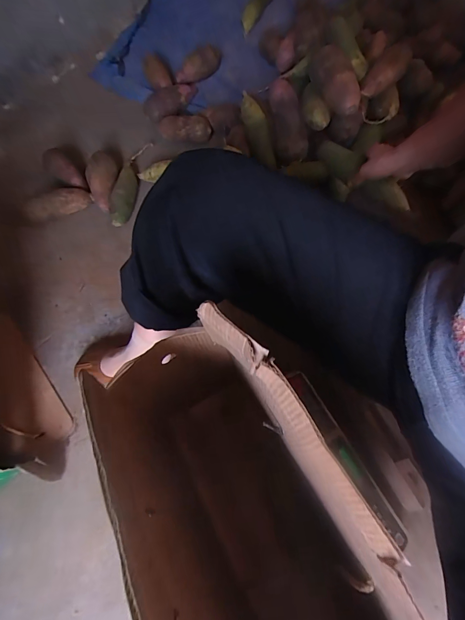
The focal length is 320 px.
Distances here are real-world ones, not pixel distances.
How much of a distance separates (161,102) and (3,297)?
2.193ft

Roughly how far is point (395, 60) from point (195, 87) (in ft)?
1.874

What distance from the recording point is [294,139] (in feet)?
2.642

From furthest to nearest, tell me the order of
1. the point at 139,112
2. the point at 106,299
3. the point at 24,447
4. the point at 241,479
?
the point at 139,112 > the point at 106,299 > the point at 24,447 > the point at 241,479

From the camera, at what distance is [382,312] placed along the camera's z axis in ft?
1.101

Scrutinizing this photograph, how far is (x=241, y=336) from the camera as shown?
0.734 feet

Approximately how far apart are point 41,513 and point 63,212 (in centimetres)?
66.6

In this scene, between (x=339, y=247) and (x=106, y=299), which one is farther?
(x=106, y=299)

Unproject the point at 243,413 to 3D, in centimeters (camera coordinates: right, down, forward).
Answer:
(2.0, 18.3, 57.1)

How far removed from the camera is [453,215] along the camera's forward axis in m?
0.736

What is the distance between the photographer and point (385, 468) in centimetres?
55.8

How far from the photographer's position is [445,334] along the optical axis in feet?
0.877

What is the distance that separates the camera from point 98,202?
83.0 cm

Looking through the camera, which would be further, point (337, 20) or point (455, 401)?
point (337, 20)

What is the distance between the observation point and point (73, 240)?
2.631ft

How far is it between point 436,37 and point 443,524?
1.347m

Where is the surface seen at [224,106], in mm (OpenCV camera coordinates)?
(-24, -576, 913)

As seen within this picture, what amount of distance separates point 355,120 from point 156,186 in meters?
0.656

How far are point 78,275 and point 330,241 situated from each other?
2.127 ft

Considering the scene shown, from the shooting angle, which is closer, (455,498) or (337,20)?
(455,498)

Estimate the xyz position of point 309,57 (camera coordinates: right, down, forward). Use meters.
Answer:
(0.202, -0.664, 0.845)

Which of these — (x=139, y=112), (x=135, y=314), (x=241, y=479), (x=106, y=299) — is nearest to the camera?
(x=135, y=314)

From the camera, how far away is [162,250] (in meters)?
0.362
